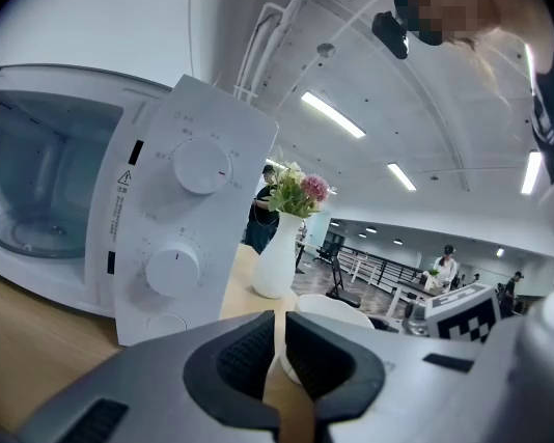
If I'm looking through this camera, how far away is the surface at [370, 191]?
about 499.8 centimetres

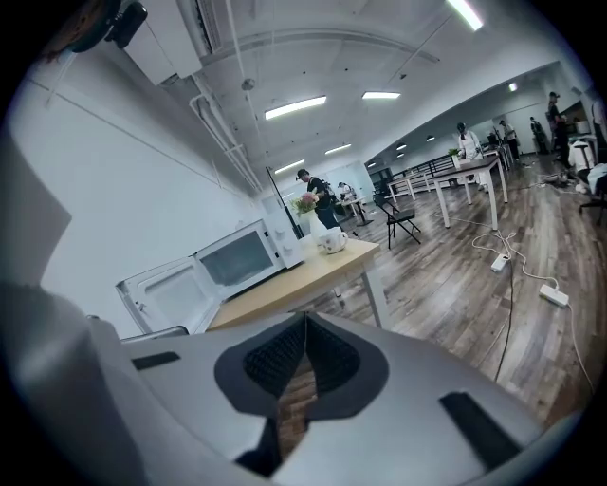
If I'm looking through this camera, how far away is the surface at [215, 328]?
about 39.3 centimetres

